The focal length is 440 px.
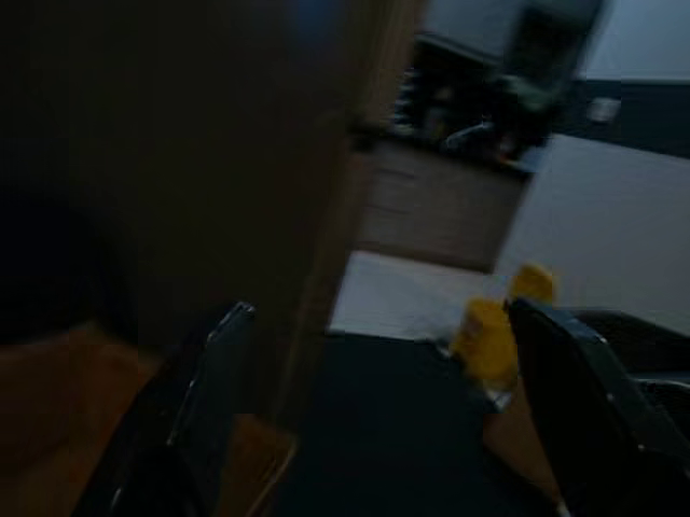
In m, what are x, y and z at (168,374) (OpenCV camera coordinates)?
(-0.033, 0.021, 0.079)

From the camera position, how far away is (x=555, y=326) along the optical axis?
0.090m

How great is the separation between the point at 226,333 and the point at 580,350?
0.069 meters

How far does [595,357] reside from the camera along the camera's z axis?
7.9 centimetres

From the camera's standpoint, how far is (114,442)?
0.070 m

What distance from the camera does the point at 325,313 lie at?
769 millimetres

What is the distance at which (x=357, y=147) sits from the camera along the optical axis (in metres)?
0.676

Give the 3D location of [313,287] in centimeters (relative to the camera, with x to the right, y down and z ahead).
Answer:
(-6.1, 5.0, 74.1)

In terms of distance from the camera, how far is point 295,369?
2.613 feet

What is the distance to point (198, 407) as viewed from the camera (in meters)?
0.073

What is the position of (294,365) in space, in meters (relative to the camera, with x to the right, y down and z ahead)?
(-0.098, 0.195, 0.792)

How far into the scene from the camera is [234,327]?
0.321ft

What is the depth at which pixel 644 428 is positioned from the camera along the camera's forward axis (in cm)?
6.7
